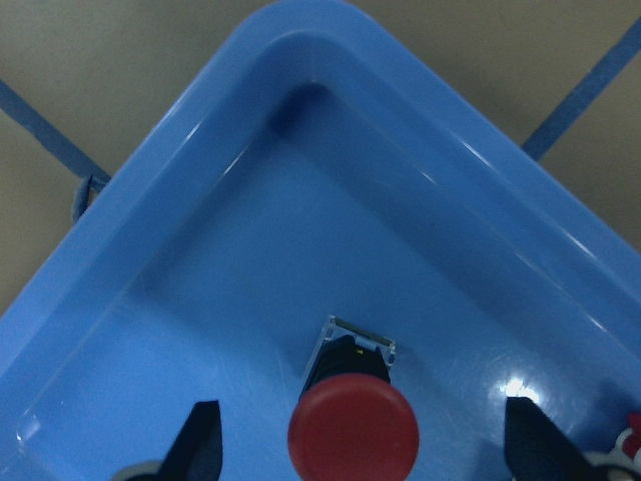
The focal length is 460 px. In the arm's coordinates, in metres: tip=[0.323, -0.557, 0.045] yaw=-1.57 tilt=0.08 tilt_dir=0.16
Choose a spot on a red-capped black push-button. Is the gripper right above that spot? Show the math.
Red-capped black push-button: at (354, 429)
Where the gripper would land: (359, 409)
Gap right in the picture: about -0.003 m
Gap up in the picture: about 0.002 m
Picture right, in the arm's axes = (cos(yaw), sin(yaw)) = (cos(-1.57), sin(-1.57)) = (0.001, -1.000)
Picture up, in the arm's axes = (-sin(yaw), cos(yaw)) = (1.000, 0.001)
Move = gap right * picture right + gap up * picture up = -0.003 * (0.001, -1.000) + 0.002 * (1.000, 0.001) = (0.002, 0.003) m
New position = tip + move = (0.323, -0.557) + (0.002, 0.003) = (0.325, -0.554) m
Length of the move = sqrt(0.002^2 + 0.003^2) = 0.004 m
Lined up (within 0.02 m)? 0.004 < 0.02, so yes
